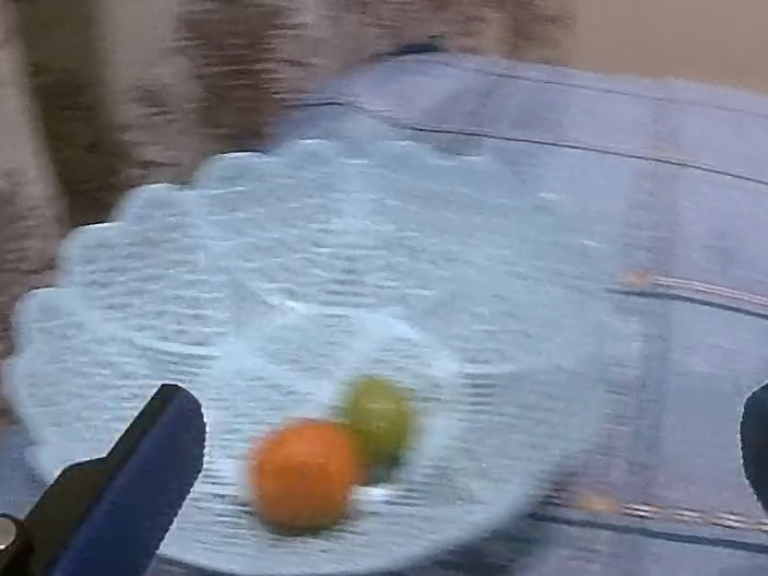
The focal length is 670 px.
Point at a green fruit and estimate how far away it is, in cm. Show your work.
Pixel: (382, 414)
Edge pixels: (360, 376), (401, 467)
Apparent span = sqrt((401 - 360)^2 + (467 - 376)^2) = 100 px
True span: about 3.5 cm
Depth = focal length * true span / apparent span = 670 * 3.5 / 100 = 23.4 cm
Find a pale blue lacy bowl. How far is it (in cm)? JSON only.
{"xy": [213, 254], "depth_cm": 29.5}
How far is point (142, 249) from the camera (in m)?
0.273
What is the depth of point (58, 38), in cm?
30.4
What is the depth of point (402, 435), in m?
0.219
